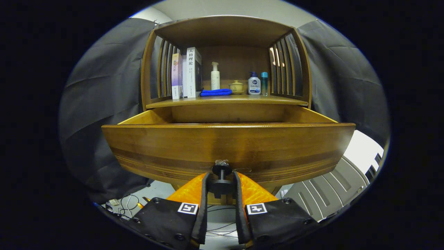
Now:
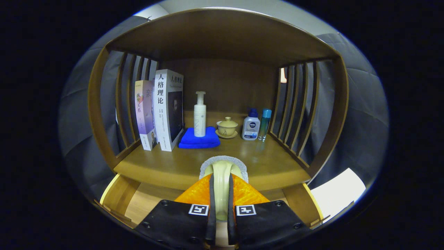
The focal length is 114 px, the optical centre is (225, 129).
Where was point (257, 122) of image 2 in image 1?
[258, 80]
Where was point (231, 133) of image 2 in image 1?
[239, 89]
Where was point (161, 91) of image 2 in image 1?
[191, 58]
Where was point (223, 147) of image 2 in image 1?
[235, 96]
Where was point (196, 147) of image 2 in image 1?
[214, 94]
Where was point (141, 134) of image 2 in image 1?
[174, 86]
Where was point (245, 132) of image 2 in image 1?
[250, 88]
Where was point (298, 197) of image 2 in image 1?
[303, 120]
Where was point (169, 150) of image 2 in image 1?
[193, 96]
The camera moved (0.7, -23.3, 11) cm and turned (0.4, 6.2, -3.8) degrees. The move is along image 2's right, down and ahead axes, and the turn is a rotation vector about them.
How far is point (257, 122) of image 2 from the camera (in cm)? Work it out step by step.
Match in image 1: (258, 80)
Lens distortion: too large to triangulate
Depth ≈ 40.2 cm
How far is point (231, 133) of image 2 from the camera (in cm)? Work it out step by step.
Match in image 1: (239, 89)
Lens distortion: too large to triangulate
Depth ≈ 41.8 cm
